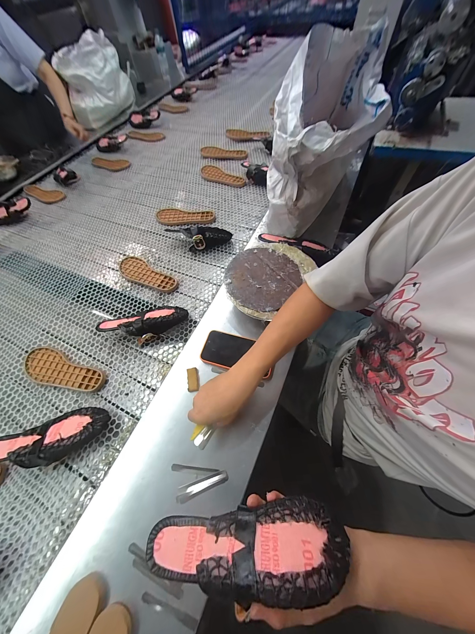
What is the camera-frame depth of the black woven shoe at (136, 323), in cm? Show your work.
Edge pixels: (98, 331), (187, 310)
Real size across the view ≈ 23.8 cm
Size in pixels = √((187 − 98)² + (331 − 310)²) = 91 px
Focal length ≈ 210 px
Distance from the camera = focal length × real size / size in pixels = 210 × 23.8 / 91 = 54.9 cm
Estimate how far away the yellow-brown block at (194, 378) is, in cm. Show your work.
Edge pixels: (192, 367), (194, 392)
Real size across the view ≈ 5.4 cm
Size in pixels = √((194 − 192)² + (392 − 367)²) = 25 px
Distance from the camera = focal length × real size / size in pixels = 210 × 5.4 / 25 = 45.4 cm
